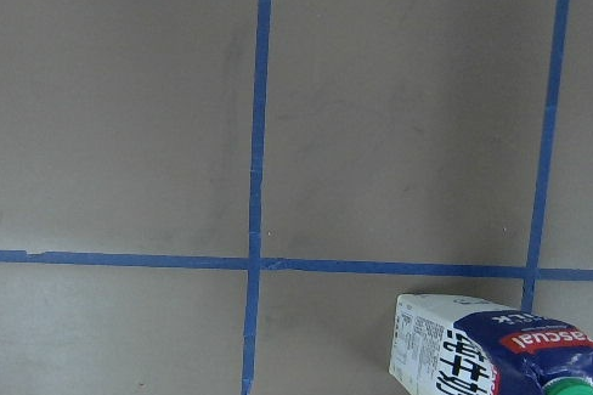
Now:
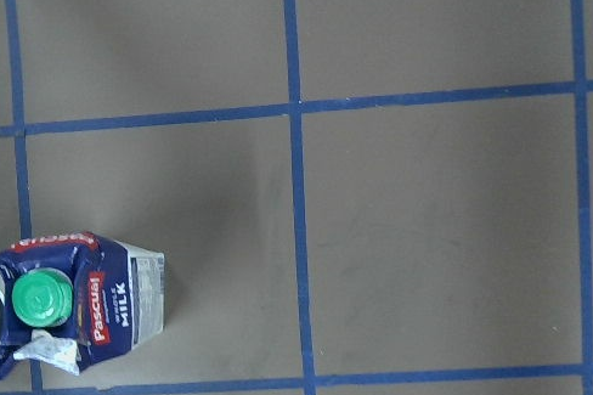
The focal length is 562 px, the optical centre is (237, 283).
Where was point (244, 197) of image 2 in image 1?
[203, 56]
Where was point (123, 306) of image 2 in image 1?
moved
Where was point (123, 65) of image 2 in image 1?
out of view
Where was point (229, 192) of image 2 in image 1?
[186, 48]
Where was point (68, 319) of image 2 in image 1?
moved
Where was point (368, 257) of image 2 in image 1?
[328, 136]
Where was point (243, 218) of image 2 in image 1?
[200, 79]
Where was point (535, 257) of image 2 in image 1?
[496, 153]
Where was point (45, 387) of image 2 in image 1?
out of view
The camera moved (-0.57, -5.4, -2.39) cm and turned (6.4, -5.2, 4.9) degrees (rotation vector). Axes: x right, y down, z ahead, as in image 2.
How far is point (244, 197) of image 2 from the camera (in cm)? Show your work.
Same point in image 1: (203, 56)
Lens distortion: small
Without the rotation = (203, 56) rotated by (-6.4, 5.2, -4.9) degrees = (238, 128)
Parallax in y = 128 - 197 = -69 px
Pixels from centre = 128 - 283 = -155 px
Depth = (focal length × move down - pixels from centre × move ahead) / parallax = (562 × (-5.4) - (-155) × (-2.39)) / (-69) = (-3034.8 - 370.45) / (-69) = -3405.25 / (-69) = 49.4 cm
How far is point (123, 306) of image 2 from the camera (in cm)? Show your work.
Same point in image 1: it moved, so can't triangulate
Depth by eye ≈ 35.3 cm
